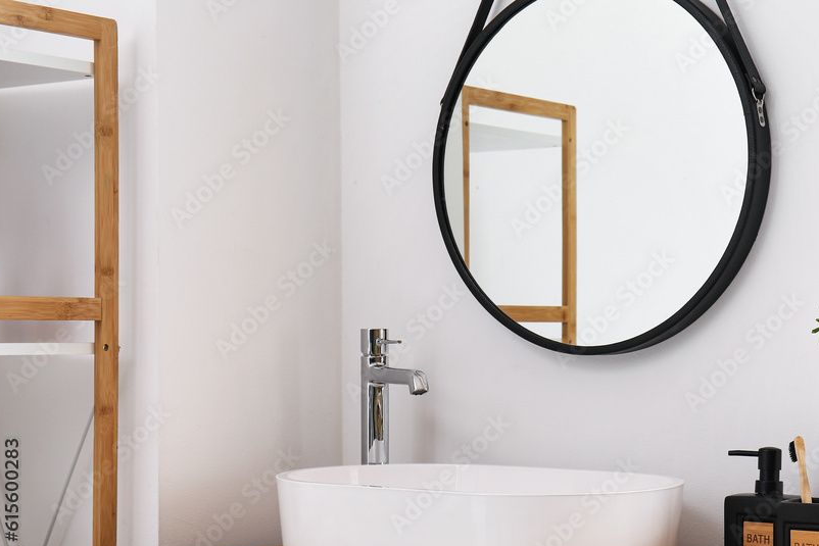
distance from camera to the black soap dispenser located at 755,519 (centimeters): 227
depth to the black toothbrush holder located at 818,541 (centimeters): 215
